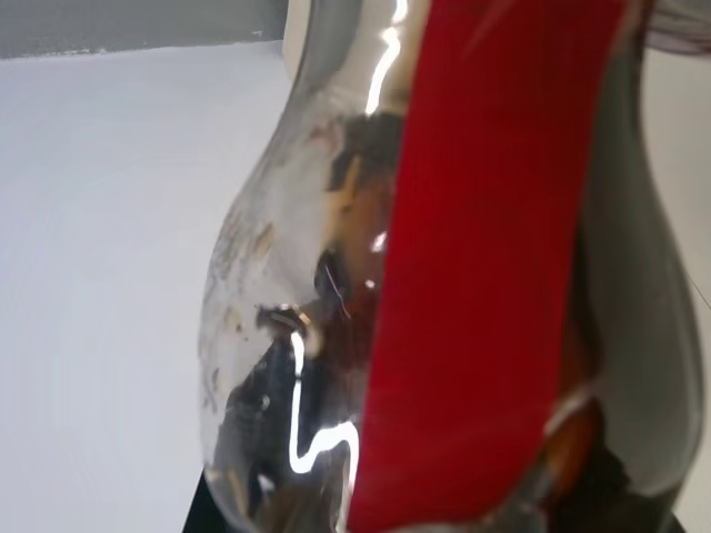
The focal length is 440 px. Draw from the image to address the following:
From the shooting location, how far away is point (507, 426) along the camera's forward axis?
2.81 inches

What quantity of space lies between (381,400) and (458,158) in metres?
0.080

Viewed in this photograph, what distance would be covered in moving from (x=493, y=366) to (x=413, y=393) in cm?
2.8

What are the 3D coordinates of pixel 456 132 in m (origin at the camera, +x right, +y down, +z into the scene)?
(0.028, -0.039, 0.126)

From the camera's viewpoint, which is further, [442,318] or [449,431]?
[442,318]

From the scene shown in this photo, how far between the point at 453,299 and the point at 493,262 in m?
0.017

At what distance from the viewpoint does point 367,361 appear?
0.260ft

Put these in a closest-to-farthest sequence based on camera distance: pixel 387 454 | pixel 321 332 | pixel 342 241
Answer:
pixel 387 454, pixel 321 332, pixel 342 241

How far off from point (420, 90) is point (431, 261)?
0.195 feet

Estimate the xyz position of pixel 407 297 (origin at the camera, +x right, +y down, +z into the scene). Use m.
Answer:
(0.011, 0.006, 0.100)

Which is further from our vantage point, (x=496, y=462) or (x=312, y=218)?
(x=312, y=218)

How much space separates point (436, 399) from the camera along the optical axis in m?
0.072

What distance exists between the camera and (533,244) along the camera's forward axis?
12.1cm

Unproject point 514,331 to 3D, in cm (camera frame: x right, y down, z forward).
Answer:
(3.7, 1.4, 10.3)

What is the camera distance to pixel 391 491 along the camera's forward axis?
0.175 ft

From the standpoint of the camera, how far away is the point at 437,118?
0.129m

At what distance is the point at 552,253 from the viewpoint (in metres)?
0.128

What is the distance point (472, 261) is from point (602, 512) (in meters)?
0.065

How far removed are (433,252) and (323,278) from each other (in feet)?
0.113

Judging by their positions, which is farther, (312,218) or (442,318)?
(312,218)

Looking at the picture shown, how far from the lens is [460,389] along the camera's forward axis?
7.9 centimetres

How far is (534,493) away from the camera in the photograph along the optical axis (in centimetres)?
4.9

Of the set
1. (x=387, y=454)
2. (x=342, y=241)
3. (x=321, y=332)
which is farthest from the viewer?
(x=342, y=241)
